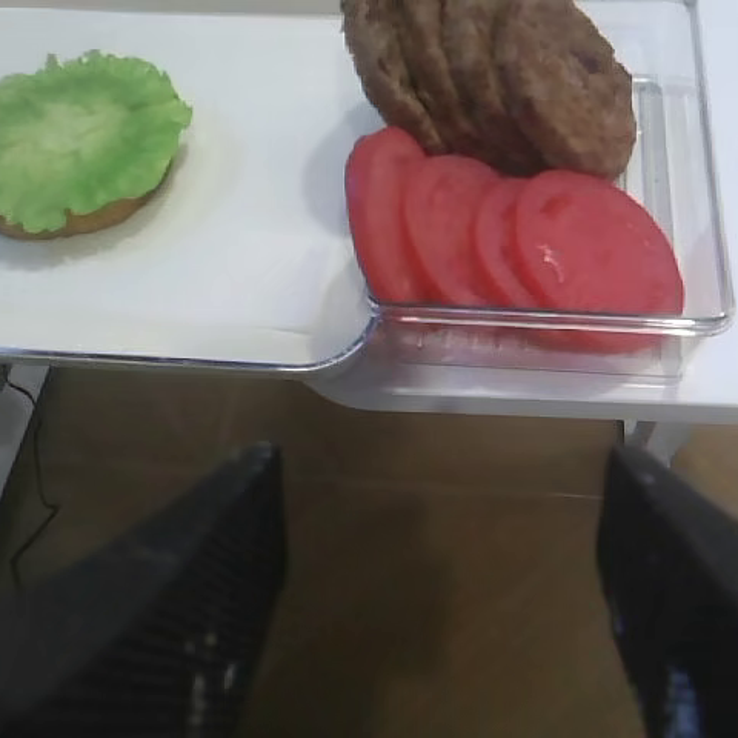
Query: How far from the tips of my gripper is the lettuce leaf? In centimetres, please.
Result: The gap is 32.4 cm.
